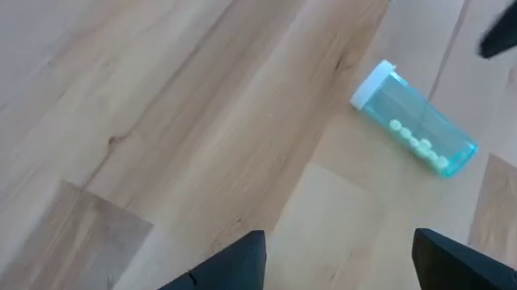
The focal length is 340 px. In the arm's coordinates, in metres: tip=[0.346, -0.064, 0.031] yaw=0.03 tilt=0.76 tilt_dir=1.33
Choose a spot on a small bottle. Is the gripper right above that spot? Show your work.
Small bottle: at (390, 100)
Spot straight below the gripper: (310, 264)
Gap right in the picture ≈ 0.042 m
Gap up in the picture ≈ 0.086 m
Picture right, in the arm's axes = (cos(yaw), sin(yaw)) = (cos(0.03), sin(0.03)) = (1.000, 0.030)
Picture up, in the arm's axes = (-sin(yaw), cos(yaw)) = (-0.030, 1.000)
Move = gap right × picture right + gap up × picture up = 0.042 × (1.000, 0.030) + 0.086 × (-0.030, 1.000) = (0.039, 0.087) m
Target = tip + move = (0.346, -0.064) + (0.039, 0.087) = (0.385, 0.023) m
Length of the move = √(0.039² + 0.087²) = 0.095 m
Lined up (within 0.02 m)? 0.095 ≥ 0.02, so no
